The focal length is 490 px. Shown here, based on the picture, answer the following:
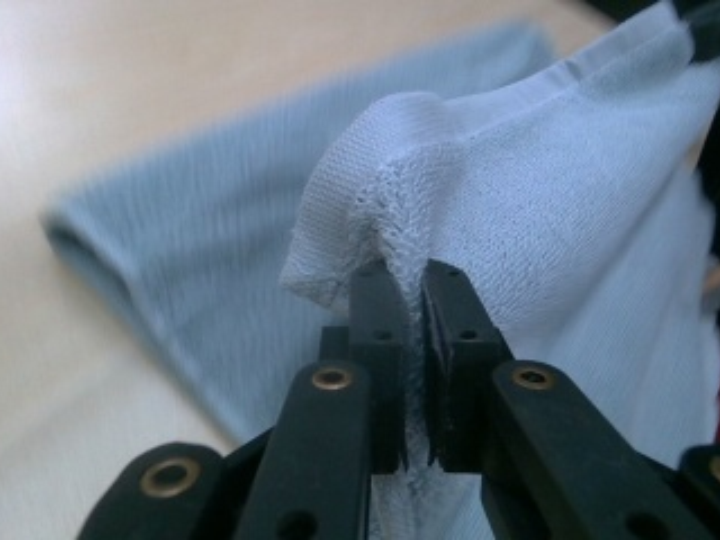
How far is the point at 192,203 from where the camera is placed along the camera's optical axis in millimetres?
173

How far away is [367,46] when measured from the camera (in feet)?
0.986

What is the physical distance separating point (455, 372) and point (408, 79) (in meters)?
0.230

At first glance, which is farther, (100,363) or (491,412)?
(100,363)

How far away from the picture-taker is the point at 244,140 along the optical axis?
0.196m

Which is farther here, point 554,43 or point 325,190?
point 554,43

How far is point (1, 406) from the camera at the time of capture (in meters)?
0.127

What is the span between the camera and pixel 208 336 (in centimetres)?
15.6

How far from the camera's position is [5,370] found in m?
0.132

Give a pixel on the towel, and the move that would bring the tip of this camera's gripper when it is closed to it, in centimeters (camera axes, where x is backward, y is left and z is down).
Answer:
[559, 190], offset (-5.9, -6.1, -3.6)

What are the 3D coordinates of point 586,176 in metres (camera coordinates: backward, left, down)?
(-0.184, -0.085, -0.035)

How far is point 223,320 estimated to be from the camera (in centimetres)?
16.2

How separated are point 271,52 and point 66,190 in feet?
0.451

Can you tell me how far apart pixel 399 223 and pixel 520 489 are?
59mm

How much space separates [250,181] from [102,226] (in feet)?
0.182

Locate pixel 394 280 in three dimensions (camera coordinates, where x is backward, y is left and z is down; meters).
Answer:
(-0.103, -0.007, 0.002)

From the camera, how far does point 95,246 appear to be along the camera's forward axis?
0.154 metres
